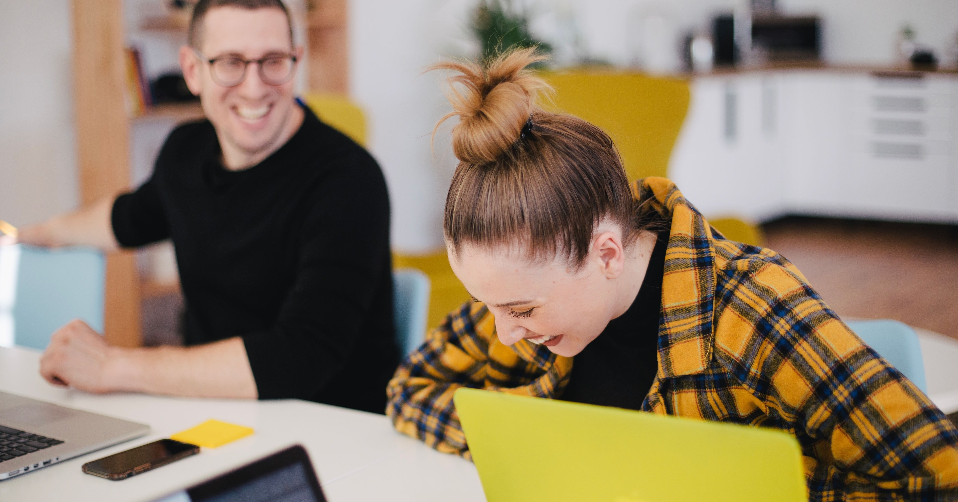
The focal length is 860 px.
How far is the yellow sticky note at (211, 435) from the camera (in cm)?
118.2
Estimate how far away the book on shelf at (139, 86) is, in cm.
296.5
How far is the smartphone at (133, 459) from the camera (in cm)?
108.3
